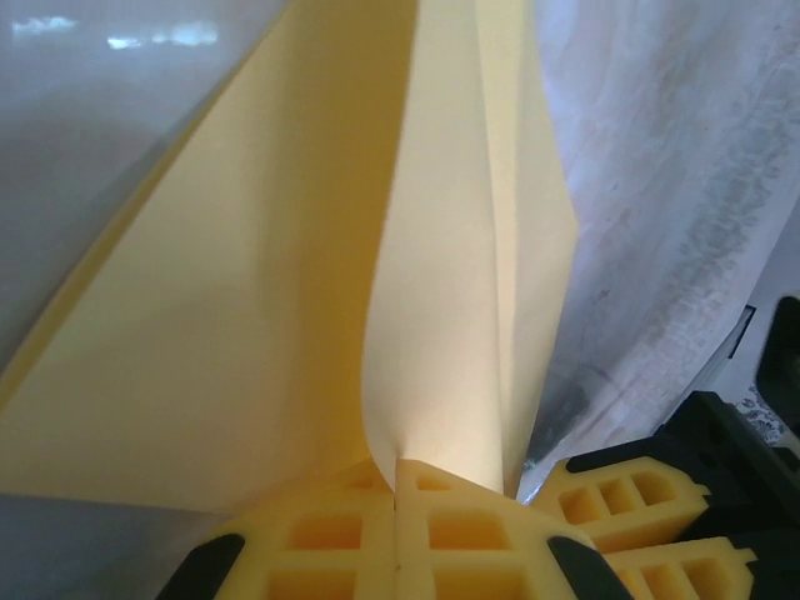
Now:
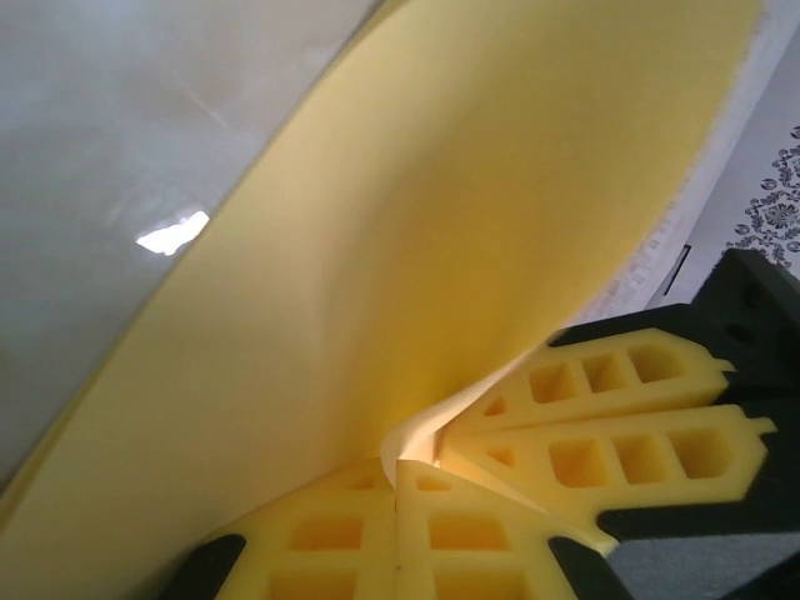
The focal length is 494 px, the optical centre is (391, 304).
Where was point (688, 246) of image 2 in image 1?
[752, 308]
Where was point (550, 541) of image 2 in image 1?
on the gripper
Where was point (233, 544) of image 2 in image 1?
on the gripper
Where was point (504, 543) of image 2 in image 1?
on the gripper
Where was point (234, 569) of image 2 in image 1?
on the gripper
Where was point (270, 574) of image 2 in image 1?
on the gripper
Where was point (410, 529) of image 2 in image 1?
on the gripper
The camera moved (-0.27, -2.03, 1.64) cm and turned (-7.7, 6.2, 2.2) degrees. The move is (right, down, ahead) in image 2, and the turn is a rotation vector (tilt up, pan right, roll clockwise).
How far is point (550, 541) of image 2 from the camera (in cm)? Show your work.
Match in image 1: it moves with the camera, so can't triangulate
Estimated depth ≈ 6.2 cm
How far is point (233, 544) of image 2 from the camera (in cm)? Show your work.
Match in image 1: it moves with the camera, so can't triangulate
Estimated depth ≈ 6.1 cm
